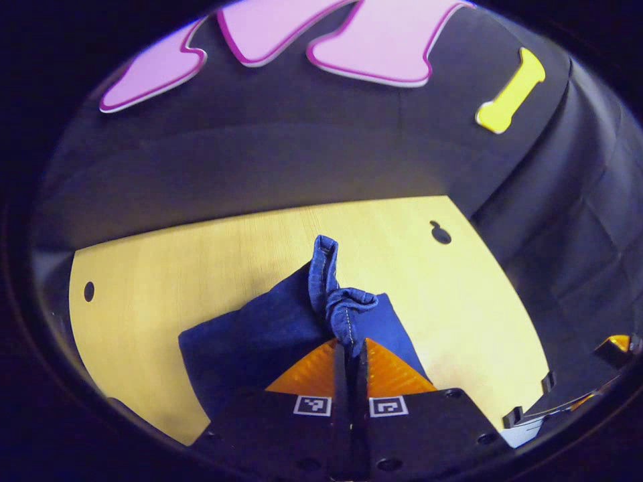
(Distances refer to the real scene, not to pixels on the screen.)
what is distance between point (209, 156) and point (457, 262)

0.507m

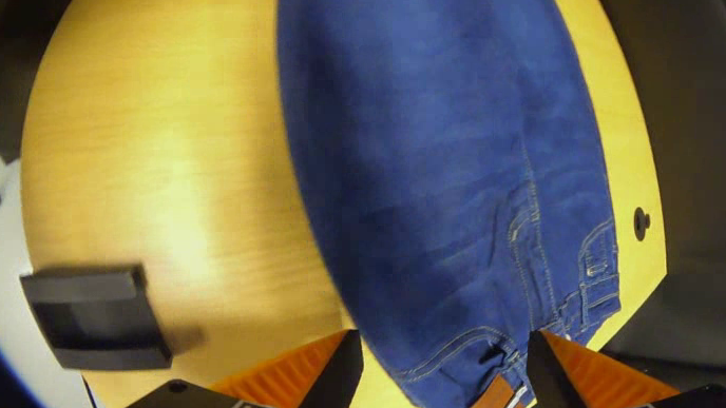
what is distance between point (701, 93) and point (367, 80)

0.520m

